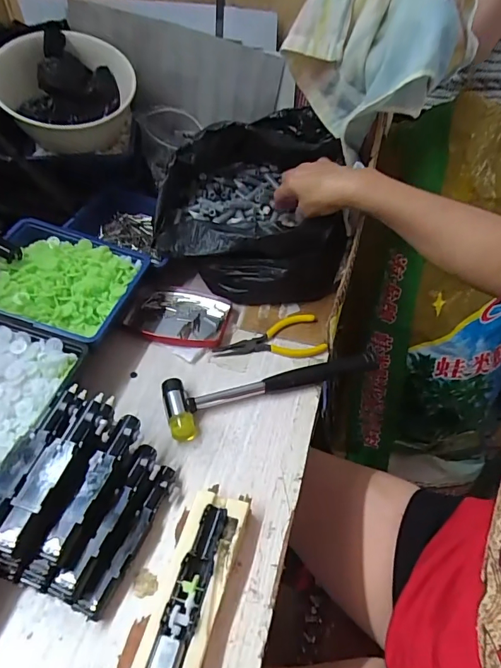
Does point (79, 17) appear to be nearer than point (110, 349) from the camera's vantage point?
No

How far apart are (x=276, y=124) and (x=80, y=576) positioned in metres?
0.574

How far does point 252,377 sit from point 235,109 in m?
0.450

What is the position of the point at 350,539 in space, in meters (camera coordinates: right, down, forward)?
(0.127, 0.260, 0.542)

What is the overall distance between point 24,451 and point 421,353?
0.592 meters

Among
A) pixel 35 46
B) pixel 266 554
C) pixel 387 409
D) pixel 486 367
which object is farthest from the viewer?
pixel 387 409

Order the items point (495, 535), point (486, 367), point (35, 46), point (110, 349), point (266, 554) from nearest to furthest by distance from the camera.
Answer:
point (495, 535) < point (266, 554) < point (110, 349) < point (35, 46) < point (486, 367)

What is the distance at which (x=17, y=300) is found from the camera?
44.2 cm

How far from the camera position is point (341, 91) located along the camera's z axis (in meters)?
0.528

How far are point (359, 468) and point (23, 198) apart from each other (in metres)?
0.544

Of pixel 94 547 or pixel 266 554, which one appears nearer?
pixel 94 547

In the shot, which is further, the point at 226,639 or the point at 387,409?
the point at 387,409

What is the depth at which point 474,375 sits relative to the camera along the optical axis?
713mm

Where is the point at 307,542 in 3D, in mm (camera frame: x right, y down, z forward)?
(74, 268, 551)

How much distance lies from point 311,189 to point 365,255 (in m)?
0.214

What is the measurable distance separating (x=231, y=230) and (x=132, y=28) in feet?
0.978

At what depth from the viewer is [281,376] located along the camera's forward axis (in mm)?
458

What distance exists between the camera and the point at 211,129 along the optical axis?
51.8 centimetres

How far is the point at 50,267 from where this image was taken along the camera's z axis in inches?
18.57

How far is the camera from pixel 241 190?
591mm

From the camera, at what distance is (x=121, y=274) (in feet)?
1.618

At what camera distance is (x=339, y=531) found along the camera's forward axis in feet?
1.797

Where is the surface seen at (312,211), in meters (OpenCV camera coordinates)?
(0.070, -0.137, 0.482)
